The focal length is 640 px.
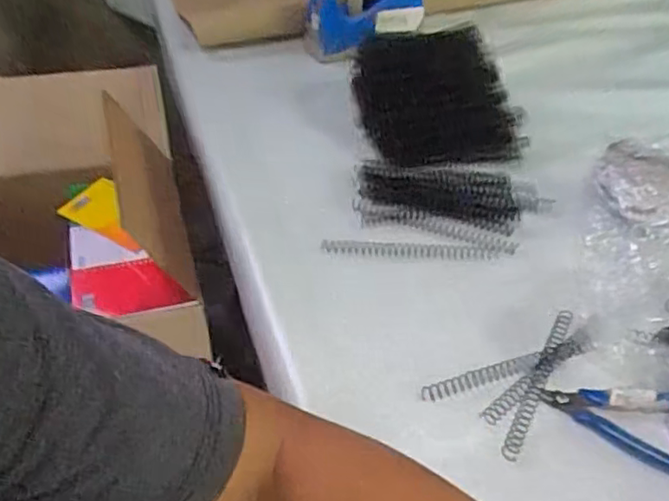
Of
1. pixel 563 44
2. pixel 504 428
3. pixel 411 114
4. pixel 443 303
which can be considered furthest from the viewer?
pixel 563 44

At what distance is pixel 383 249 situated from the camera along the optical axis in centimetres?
59.1

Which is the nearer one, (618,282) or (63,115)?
(618,282)

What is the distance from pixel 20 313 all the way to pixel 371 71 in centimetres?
61.0

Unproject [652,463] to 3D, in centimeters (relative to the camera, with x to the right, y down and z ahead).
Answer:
(22.6, 15.1, 45.5)

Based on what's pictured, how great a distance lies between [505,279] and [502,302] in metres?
0.033

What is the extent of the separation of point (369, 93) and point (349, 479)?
582 mm

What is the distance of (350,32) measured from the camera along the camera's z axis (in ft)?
2.724

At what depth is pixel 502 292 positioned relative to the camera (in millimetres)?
563

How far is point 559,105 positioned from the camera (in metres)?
0.820

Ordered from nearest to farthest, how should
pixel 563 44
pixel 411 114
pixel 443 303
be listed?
1. pixel 443 303
2. pixel 411 114
3. pixel 563 44

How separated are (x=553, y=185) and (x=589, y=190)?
0.193 ft

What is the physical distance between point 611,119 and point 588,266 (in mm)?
320

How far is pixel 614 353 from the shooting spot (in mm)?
508

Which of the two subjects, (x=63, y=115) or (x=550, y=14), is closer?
(x=63, y=115)

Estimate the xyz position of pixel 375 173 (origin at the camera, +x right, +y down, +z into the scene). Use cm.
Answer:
(4.3, -8.1, 67.4)

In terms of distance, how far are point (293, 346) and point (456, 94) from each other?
1.161ft

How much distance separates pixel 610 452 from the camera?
0.463 m

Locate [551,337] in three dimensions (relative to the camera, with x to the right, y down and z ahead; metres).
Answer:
(0.176, 0.070, 0.520)

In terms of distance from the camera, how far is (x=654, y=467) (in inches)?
17.85

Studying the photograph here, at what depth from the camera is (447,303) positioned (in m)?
0.551

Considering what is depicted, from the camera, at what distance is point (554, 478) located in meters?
0.449

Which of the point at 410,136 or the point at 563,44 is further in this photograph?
the point at 563,44
